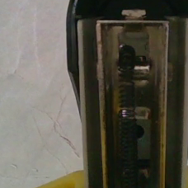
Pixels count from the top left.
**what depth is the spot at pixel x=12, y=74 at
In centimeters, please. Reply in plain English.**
Seen from the camera, the spot at pixel x=12, y=74 lies at a depth of 20.9 centimeters.

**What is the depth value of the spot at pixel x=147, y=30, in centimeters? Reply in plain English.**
In this image, the depth of the spot at pixel x=147, y=30 is roughly 6.1 centimeters.

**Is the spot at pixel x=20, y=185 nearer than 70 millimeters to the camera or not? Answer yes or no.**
No

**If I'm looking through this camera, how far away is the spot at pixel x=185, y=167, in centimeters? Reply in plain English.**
From the lens, the spot at pixel x=185, y=167 is about 6.7 centimeters away.

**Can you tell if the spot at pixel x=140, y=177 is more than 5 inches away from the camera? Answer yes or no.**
No

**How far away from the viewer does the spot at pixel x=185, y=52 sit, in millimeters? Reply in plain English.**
The distance from the camera to the spot at pixel x=185, y=52 is 60 millimeters.

